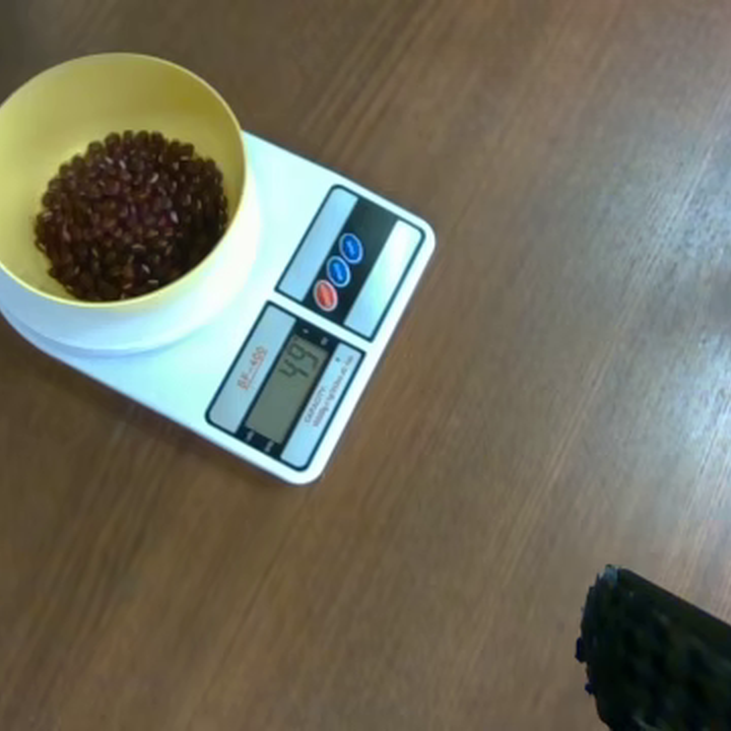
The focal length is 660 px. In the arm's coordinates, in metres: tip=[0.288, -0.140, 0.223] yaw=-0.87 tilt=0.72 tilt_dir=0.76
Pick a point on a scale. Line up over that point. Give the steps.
Scale: pixel (258, 382)
Going straight down, the gripper lands at: (312, 560)
Error right in the picture ≈ -0.025 m
Error up in the picture ≈ 0.084 m
Picture right, in the arm's axes = (cos(yaw), sin(yaw)) = (cos(-0.87), sin(-0.87)) = (0.645, -0.764)
Picture up, in the arm's axes = (-sin(yaw), cos(yaw)) = (0.764, 0.645)
Move = error right × picture right + error up × picture up = -0.025 × (0.645, -0.764) + 0.084 × (0.764, 0.645) = (0.048, 0.073) m
New position = tip + move = (0.288, -0.140) + (0.048, 0.073) = (0.336, -0.067) m
Length of the move = √(0.048² + 0.073²) = 0.087 m
Already lined up (within 0.02 m)? 0.087 ≥ 0.02, so no
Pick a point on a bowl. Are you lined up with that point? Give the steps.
Bowl: pixel (114, 92)
Going straight down, the gripper lands at: (312, 560)
Error right in the picture ≈ -0.092 m
Error up in the picture ≈ 0.212 m
Picture right, in the arm's axes = (cos(yaw), sin(yaw)) = (cos(-0.87), sin(-0.87)) = (0.645, -0.764)
Picture up, in the arm's axes = (-sin(yaw), cos(yaw)) = (0.764, 0.645)
Move = error right × picture right + error up × picture up = -0.092 × (0.645, -0.764) + 0.212 × (0.764, 0.645) = (0.103, 0.207) m
New position = tip + move = (0.288, -0.140) + (0.103, 0.207) = (0.391, 0.067) m
Length of the move = √(0.103² + 0.207²) = 0.231 m
Lined up (within 0.02 m)? 0.231 ≥ 0.02, so no
